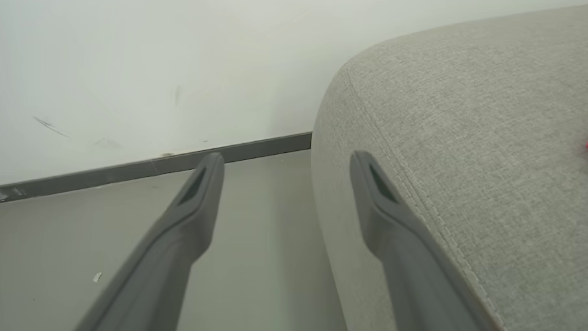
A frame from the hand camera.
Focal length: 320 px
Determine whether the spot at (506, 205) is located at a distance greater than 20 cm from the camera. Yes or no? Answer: No
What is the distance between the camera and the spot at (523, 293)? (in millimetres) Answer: 140 mm
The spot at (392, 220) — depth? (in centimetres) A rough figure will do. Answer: 8 cm
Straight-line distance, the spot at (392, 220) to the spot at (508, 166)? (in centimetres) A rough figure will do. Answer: 12 cm
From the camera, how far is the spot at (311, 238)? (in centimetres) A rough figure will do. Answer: 57 cm
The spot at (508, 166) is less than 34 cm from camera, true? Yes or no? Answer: Yes
